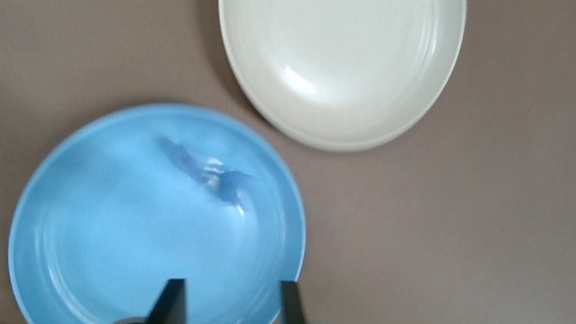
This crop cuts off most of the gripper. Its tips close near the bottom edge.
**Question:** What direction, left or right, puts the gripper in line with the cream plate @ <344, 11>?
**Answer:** Measured against the claw, the cream plate @ <344, 11> lies right.

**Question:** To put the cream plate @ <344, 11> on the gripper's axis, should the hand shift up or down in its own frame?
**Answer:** In the gripper's frame, the vertical direction toward the cream plate @ <344, 11> is up.

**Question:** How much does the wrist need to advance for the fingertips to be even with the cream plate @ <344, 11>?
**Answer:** The forward offset of the cream plate @ <344, 11> from the gripper's fingertips along the tool axis is 0.15 metres.

